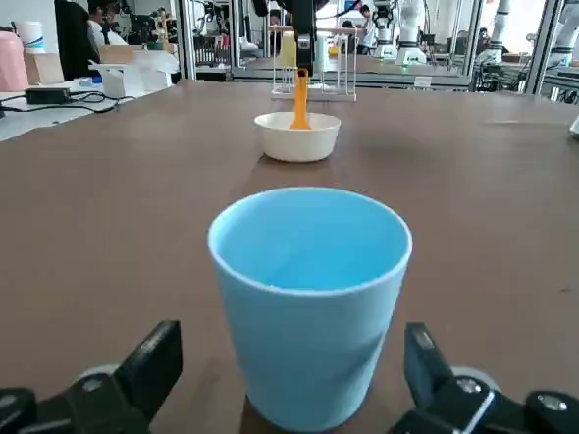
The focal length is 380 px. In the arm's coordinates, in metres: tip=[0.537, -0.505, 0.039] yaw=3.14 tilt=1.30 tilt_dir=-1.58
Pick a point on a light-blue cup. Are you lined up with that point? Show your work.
Light-blue cup: at (309, 298)
Going straight down, the gripper lands at: (296, 399)
Error right in the picture ≈ 0.006 m
Error up in the picture ≈ -0.030 m (as if seen from straight overhead; perspective puts the point's pixel above the landing spot)
Picture right, in the arm's axes = (cos(yaw), sin(yaw)) = (cos(3.14), sin(3.14)) = (-1.000, 0.002)
Picture up, in the arm's axes = (-sin(yaw), cos(yaw)) = (-0.002, -1.000)
Move = error right * picture right + error up * picture up = 0.006 * (-1.000, 0.002) + (-0.030) * (-0.002, -1.000) = (-0.006, 0.030) m
New position = tip + move = (0.537, -0.505) + (-0.006, 0.030) = (0.531, -0.475) m
Distance to move = sqrt((-0.006)^2 + 0.030^2) = 0.031 m
Lined up (within 0.02 m)? 0.031 >= 0.02, so no
